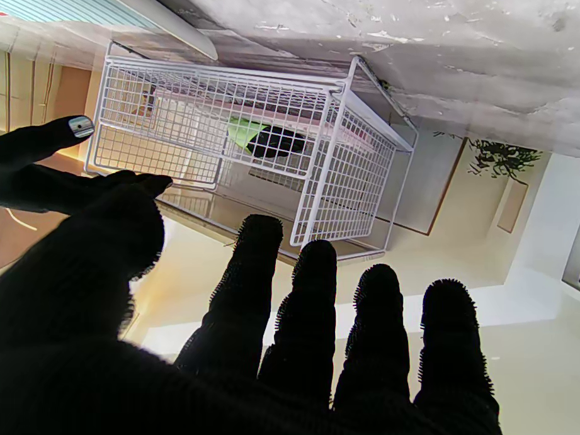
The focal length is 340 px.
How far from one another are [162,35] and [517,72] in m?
0.327

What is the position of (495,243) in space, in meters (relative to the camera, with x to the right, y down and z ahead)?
(0.274, 0.035, 0.455)

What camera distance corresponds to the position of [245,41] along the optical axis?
0.308 metres

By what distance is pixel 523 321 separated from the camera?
16.88 inches

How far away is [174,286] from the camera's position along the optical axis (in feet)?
2.259

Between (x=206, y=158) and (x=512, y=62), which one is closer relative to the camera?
(x=512, y=62)

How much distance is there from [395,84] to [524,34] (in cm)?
13.6

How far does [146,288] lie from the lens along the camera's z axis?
28.21 inches

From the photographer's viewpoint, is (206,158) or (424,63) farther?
(206,158)

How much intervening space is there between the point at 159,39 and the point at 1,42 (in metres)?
0.693

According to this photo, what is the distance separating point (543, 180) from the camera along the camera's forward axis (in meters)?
0.451

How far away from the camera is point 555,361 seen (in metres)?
0.412

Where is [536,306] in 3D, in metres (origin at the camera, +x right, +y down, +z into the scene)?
(0.311, 0.113, 0.427)

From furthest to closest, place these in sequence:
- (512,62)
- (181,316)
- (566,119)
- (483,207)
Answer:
(181,316) > (483,207) > (566,119) > (512,62)

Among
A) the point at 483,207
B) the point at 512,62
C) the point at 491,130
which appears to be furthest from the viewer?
the point at 483,207

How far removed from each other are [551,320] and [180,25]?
0.527m

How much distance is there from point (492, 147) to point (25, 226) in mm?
1159

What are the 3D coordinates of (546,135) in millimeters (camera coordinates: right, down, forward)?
(246, -79, 327)

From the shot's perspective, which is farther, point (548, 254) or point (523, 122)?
point (548, 254)

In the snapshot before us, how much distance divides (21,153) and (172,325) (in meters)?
0.487

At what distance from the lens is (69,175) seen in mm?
311

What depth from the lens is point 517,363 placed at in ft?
1.386

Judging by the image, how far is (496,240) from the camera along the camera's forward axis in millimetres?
455
